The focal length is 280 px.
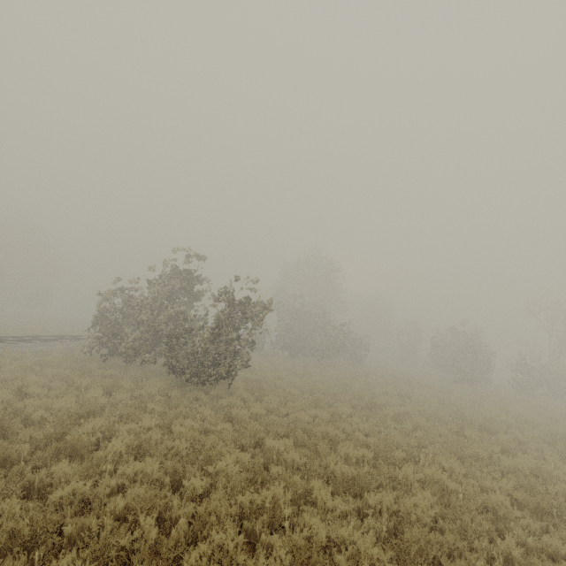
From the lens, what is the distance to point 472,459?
8.72 meters

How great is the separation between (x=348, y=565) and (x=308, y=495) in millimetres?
2105

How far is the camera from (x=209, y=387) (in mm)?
14109

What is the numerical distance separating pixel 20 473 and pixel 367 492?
7000 mm

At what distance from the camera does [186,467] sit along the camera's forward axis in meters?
5.92

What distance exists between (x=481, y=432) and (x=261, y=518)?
38.7ft

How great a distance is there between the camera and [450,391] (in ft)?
71.7

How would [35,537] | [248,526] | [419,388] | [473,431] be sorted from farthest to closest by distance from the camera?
[419,388] → [473,431] → [248,526] → [35,537]

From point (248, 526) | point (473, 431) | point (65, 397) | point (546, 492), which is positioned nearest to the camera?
point (248, 526)

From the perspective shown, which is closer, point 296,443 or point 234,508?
point 234,508

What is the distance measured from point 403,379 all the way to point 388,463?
19.8m

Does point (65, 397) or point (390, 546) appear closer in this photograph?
point (390, 546)

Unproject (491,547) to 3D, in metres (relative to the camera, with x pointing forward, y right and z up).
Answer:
(4.93, 3.63, -4.62)

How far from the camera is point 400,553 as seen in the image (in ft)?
14.6

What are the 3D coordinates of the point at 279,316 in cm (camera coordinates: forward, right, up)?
(3272, -36, -383)

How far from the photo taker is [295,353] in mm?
32281

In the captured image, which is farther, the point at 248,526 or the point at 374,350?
the point at 374,350

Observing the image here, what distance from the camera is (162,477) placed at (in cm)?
565

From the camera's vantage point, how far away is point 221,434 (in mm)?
8570

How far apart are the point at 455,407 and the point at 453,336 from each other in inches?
905

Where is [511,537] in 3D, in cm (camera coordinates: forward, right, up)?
(547, 442, -492)

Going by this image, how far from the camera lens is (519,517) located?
6.21 meters

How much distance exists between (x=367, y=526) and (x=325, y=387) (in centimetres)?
1165
